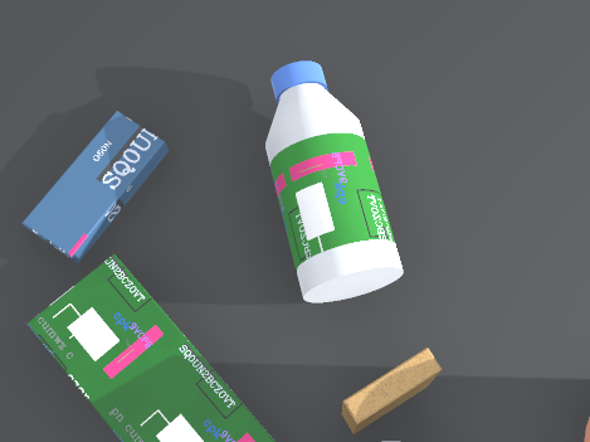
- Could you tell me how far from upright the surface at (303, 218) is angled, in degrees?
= 49
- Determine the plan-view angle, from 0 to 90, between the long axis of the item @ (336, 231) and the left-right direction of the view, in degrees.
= 76
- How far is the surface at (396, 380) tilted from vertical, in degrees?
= 90
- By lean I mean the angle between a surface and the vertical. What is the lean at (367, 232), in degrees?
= 63
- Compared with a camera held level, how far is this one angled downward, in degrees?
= 71
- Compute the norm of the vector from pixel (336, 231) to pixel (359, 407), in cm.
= 8.9
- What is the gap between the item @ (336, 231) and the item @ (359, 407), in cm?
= 4.6
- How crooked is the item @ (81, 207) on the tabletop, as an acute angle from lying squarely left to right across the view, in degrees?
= 55
